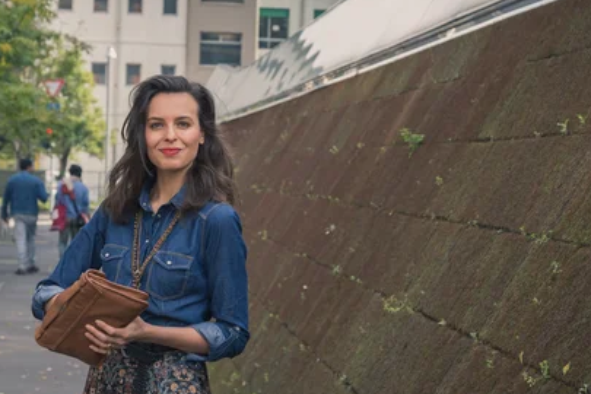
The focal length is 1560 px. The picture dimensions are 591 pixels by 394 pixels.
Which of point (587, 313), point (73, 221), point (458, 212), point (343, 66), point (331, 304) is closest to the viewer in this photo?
point (587, 313)

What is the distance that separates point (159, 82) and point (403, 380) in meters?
1.30

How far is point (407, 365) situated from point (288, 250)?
3759 mm

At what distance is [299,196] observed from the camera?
30.9 feet

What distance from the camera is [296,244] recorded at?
853cm

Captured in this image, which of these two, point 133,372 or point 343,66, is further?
point 343,66

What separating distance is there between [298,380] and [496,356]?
8.01 feet

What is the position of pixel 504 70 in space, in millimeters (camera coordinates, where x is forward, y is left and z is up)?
(6069, -810, 490)

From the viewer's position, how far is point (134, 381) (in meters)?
4.20

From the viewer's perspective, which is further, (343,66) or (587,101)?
(343,66)

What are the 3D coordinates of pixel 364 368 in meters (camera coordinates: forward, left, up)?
(5.52, -0.24, -0.61)

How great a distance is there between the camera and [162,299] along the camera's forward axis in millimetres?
4226

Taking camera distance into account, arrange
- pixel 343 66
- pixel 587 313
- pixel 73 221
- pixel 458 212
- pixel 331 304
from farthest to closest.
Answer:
pixel 73 221 > pixel 343 66 > pixel 331 304 > pixel 458 212 > pixel 587 313

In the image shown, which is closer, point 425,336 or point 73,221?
point 425,336

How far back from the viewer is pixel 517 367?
407cm

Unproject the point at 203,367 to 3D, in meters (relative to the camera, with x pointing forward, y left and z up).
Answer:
(4.26, 0.25, -0.46)

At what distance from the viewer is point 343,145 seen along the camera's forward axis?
28.9 ft

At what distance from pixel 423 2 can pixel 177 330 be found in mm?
4852

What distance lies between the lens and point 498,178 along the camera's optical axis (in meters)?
5.29

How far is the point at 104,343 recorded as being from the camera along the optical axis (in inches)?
158

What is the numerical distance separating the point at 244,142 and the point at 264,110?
0.78 m

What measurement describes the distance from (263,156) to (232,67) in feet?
26.6

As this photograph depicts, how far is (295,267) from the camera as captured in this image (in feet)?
26.8
